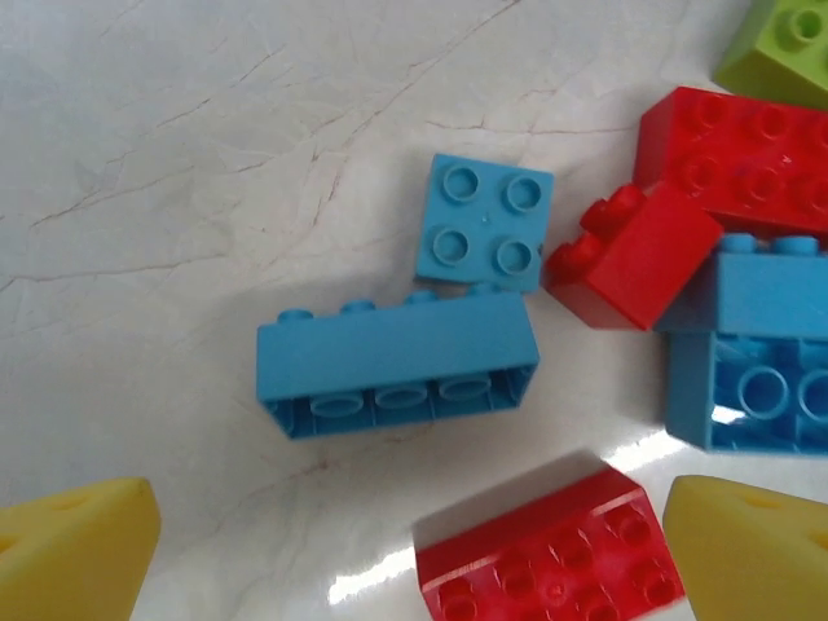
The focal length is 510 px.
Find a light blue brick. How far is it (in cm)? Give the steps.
Pixel: (752, 290)
Edges: (742, 334), (746, 235)
Size in pixels = sqrt((746 - 742)**2 + (334 - 235)**2) = 99 px
True size ~ 2.5 cm
Distance from the camera = focal length * true size / size in pixels = 510 * 2.5 / 99 = 12.9 cm
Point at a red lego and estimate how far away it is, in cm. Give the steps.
Pixel: (642, 246)
Edges: (579, 318), (680, 193)
Size in pixels = sqrt((680 - 579)**2 + (318 - 193)**2) = 161 px
True size ~ 4.1 cm
Distance from the camera = focal length * true size / size in pixels = 510 * 4.1 / 161 = 13.0 cm
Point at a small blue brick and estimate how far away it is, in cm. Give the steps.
Pixel: (487, 210)
Edges: (425, 214), (545, 232)
Size in pixels = sqrt((545 - 425)**2 + (232 - 214)**2) = 121 px
True size ~ 3.1 cm
Distance from the camera = focal length * true size / size in pixels = 510 * 3.1 / 121 = 13.1 cm
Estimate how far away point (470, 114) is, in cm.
14.9
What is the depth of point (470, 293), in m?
0.126
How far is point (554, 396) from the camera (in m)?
0.148
